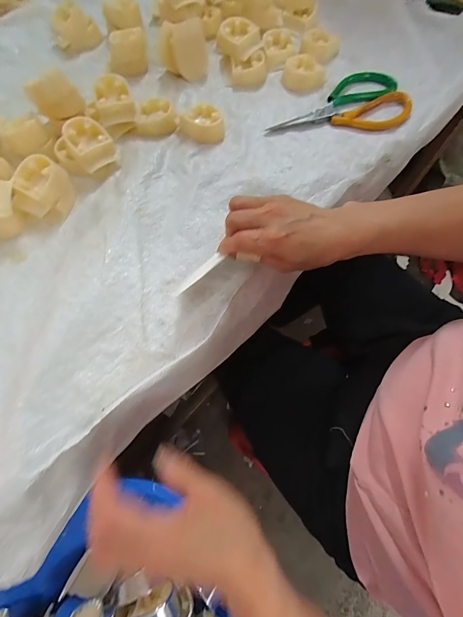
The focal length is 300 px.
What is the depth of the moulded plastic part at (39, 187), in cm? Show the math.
Endpoints: (42, 154), (42, 219)
Physical size ≈ 7.3 cm
Apparent size = 219 - 154 = 65 px
Depth = focal length * physical size / apparent size = 300 * 7.3 / 65 = 33.7 cm
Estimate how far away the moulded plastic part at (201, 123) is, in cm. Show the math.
Endpoints: (178, 124), (224, 124)
Physical size ≈ 5.9 cm
Apparent size = 224 - 178 = 46 px
Depth = focal length * physical size / apparent size = 300 * 5.9 / 46 = 38.5 cm
